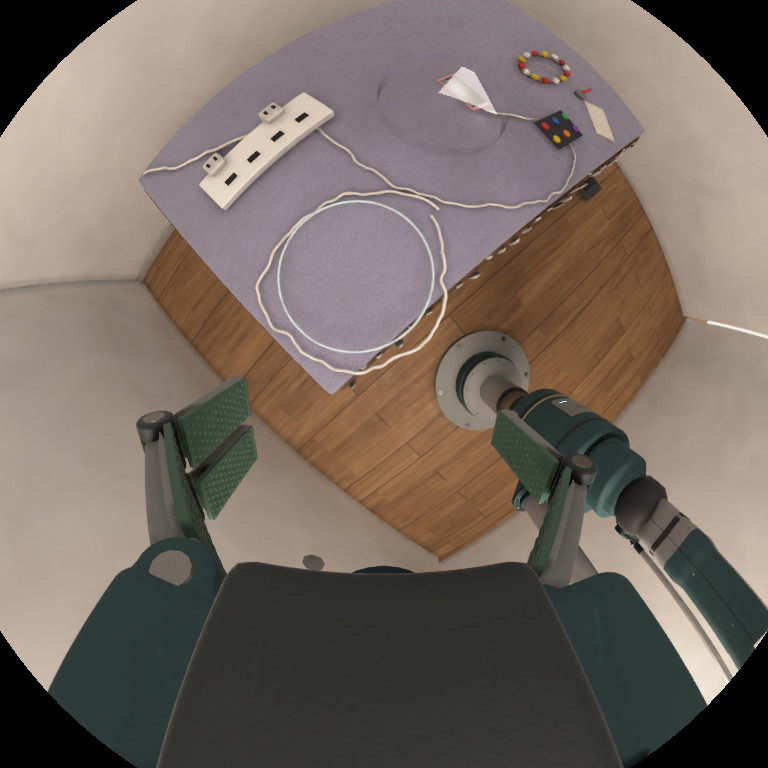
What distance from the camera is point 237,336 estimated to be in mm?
1327

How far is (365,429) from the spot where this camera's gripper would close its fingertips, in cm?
135.3

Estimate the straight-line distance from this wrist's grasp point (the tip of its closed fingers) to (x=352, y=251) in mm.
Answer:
533

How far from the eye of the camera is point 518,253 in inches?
48.95

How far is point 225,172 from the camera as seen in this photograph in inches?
18.58

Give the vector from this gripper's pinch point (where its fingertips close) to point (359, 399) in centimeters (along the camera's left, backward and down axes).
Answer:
(12.3, -127.9, 5.5)

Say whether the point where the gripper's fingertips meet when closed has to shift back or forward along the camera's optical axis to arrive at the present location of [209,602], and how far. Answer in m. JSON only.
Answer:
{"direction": "back", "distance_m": 0.145}

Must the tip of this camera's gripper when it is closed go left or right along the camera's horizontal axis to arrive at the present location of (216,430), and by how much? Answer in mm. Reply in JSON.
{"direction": "left", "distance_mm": 81}

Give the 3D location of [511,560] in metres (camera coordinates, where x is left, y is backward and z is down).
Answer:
(-0.865, -1.459, 1.197)

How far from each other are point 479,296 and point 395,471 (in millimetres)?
1101

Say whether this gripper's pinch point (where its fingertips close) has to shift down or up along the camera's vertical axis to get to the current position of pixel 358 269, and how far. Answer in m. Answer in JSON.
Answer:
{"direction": "up", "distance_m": 0.292}

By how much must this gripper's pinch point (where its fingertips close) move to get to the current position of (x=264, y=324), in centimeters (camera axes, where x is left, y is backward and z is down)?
(28.8, -45.1, -17.4)

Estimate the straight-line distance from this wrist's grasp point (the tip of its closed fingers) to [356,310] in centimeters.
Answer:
49.6

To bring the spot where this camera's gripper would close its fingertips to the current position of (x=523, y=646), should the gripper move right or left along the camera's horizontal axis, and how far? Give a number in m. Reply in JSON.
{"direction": "right", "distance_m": 0.017}

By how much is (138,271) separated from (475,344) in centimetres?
204.1

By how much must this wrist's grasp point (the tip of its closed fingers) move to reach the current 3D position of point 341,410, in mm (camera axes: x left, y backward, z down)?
(222, -1294, 116)

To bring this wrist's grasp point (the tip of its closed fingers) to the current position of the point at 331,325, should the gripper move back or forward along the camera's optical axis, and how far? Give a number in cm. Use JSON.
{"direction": "forward", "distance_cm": 45.9}

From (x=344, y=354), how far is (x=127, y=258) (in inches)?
59.27

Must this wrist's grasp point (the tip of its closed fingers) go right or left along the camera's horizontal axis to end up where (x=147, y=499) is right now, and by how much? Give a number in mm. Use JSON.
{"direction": "left", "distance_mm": 65}

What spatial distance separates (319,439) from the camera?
4.971 ft
